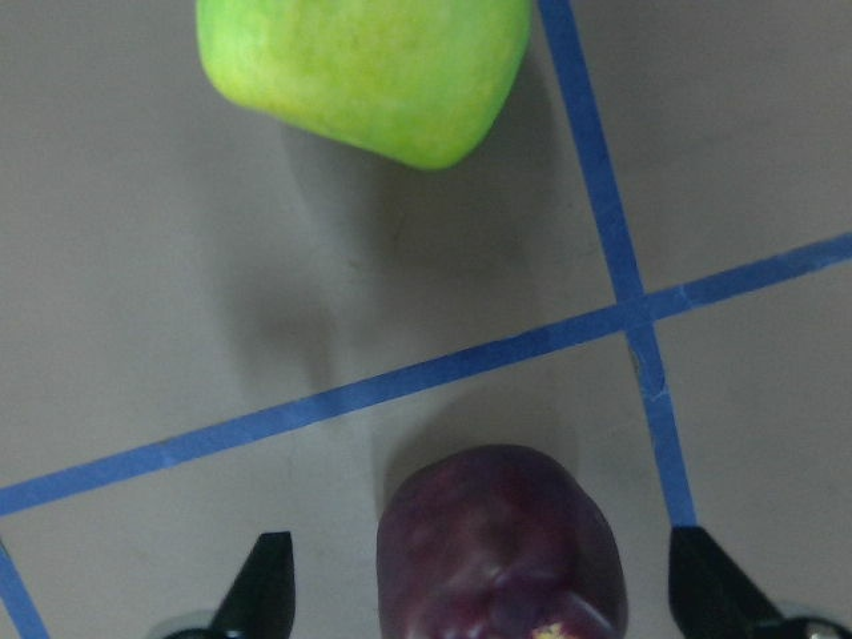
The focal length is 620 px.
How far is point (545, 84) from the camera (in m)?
0.20
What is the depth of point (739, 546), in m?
0.24
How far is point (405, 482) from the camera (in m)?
0.21
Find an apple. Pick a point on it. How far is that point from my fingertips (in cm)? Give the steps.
Where the fingertips would meet: at (477, 543), depth ≈ 16.0 cm
Apple: at (406, 80), depth ≈ 13.2 cm
Forward = object depth - fingertip depth = 13.2 - 16.0 = -2.8 cm
Right of the fingertips ≈ -1.7 cm
Down from the fingertips ≈ -10.9 cm
Total distance = √(forward² + right² + down²) = √((-2.8)² + (-1.7)² + (-10.9)²) = 11.4 cm
